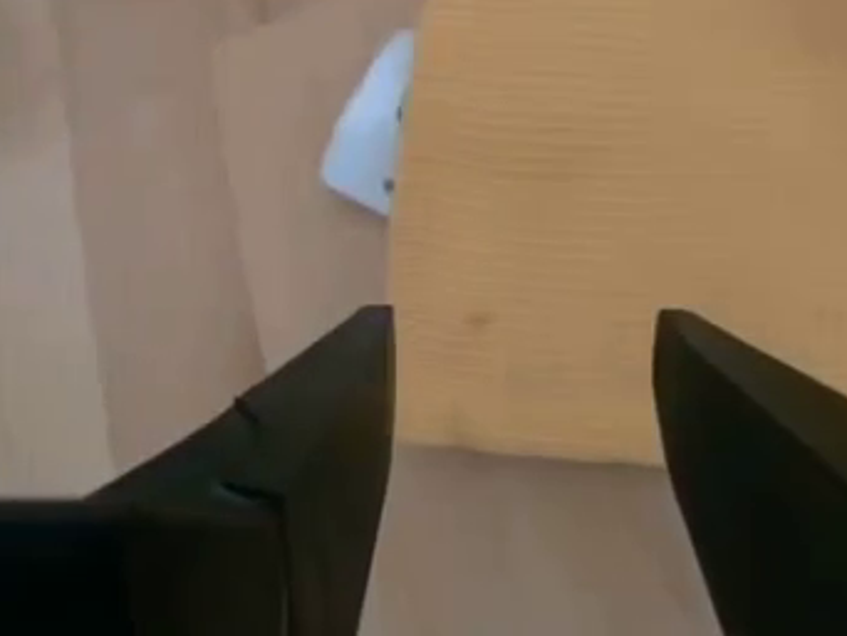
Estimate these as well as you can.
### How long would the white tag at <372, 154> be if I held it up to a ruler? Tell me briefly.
It comes to about 4.0 cm.

